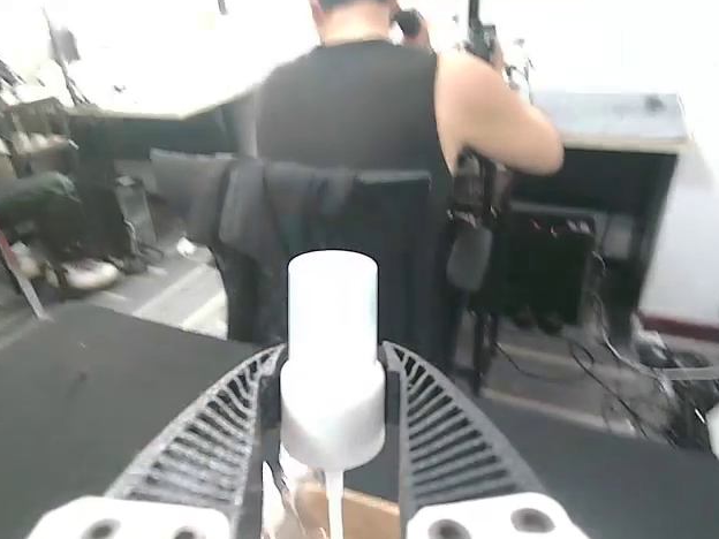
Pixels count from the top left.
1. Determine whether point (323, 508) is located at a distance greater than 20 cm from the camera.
Yep.
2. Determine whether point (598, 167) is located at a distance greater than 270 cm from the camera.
Nope.
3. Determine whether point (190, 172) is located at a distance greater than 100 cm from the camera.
Nope.
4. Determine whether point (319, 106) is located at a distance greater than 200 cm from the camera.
Nope.
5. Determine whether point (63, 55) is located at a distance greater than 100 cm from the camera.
Yep.
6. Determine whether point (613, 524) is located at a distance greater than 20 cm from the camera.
Yep.
